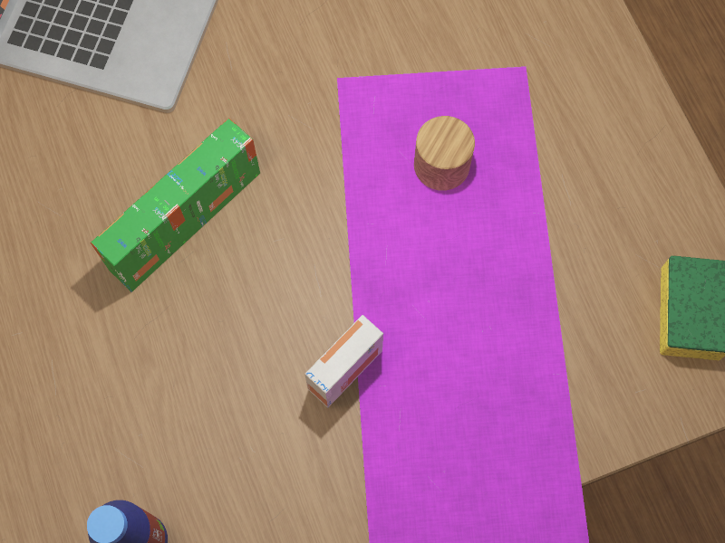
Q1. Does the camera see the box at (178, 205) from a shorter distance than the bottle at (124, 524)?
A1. No

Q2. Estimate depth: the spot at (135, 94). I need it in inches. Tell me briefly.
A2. Approximately 45.5 inches.

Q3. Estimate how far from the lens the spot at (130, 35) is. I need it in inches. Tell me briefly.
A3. Around 46.4 inches.

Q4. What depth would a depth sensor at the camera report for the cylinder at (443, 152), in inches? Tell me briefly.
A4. 42.6 inches or so.

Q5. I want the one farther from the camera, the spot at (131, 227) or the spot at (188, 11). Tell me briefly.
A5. the spot at (188, 11)

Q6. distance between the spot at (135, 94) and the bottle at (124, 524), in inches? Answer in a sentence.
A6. They're about 19.0 inches apart.

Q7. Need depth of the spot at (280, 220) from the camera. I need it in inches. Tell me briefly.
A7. Approximately 44.2 inches.

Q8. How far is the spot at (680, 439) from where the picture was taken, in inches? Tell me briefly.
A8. 41.3 inches.

